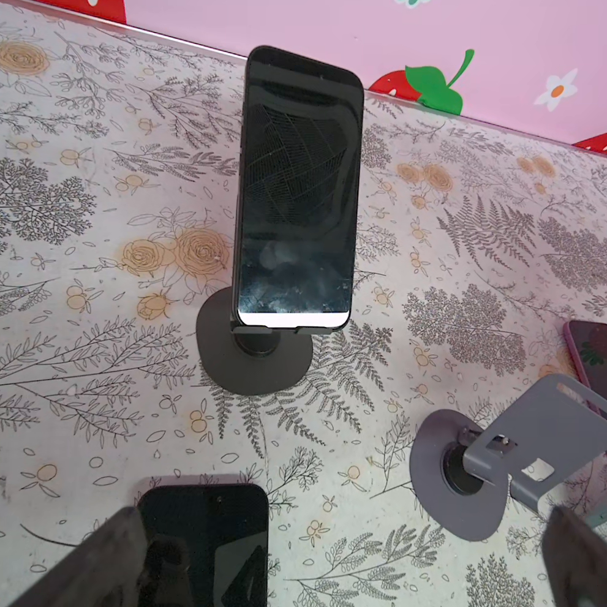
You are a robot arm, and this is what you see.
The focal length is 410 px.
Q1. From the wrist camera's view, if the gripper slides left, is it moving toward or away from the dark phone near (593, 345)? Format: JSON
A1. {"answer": "away from"}

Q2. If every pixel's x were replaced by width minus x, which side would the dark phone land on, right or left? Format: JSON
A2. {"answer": "left"}

